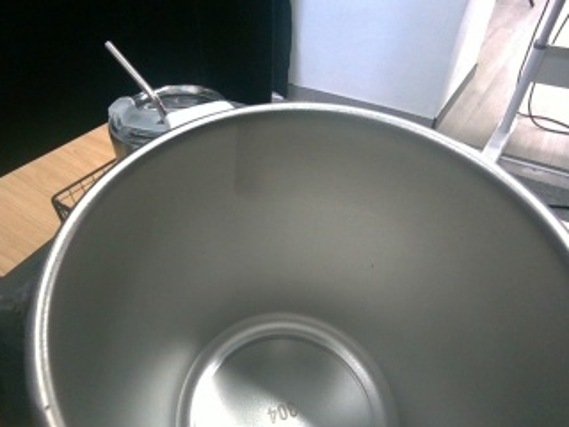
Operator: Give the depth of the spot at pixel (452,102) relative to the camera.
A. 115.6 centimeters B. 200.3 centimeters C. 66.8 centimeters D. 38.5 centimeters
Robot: B.
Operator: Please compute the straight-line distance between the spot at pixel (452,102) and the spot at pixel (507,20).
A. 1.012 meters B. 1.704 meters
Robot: B.
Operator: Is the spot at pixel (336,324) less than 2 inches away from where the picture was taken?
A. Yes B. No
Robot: B.
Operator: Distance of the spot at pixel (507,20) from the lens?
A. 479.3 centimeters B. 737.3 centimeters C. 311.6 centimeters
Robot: C.
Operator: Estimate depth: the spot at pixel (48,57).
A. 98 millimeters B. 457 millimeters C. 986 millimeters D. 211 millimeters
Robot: C.
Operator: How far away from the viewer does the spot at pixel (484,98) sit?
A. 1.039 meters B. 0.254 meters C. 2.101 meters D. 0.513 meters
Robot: C.
